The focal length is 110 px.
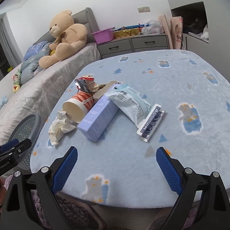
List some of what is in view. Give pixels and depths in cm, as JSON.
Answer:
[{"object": "crinkled white-and-teal plastic packet", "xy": [131, 104], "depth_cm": 22.1}, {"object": "blue-patterned flat pack", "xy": [150, 123], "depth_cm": 20.1}]

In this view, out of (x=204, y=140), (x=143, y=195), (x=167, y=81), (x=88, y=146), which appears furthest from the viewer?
(x=167, y=81)

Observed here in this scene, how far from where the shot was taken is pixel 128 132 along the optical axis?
0.218m

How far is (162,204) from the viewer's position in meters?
0.109

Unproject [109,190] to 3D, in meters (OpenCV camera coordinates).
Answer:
(-0.010, 0.125, 0.148)

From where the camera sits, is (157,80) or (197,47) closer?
(157,80)

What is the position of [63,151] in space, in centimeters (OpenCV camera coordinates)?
(-12.6, 8.7, 23.0)

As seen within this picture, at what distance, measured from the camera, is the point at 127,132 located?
8.64 inches

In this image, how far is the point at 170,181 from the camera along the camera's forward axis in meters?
0.070

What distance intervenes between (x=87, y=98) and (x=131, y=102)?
0.114 meters

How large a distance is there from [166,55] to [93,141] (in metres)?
0.524

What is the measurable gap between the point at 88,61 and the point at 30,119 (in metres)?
0.919

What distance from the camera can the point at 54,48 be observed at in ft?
4.091

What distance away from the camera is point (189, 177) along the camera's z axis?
5.7 cm

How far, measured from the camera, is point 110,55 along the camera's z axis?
132.9 centimetres

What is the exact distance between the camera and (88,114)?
22.3cm

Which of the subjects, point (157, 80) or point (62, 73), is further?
point (62, 73)

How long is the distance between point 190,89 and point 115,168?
0.918 feet
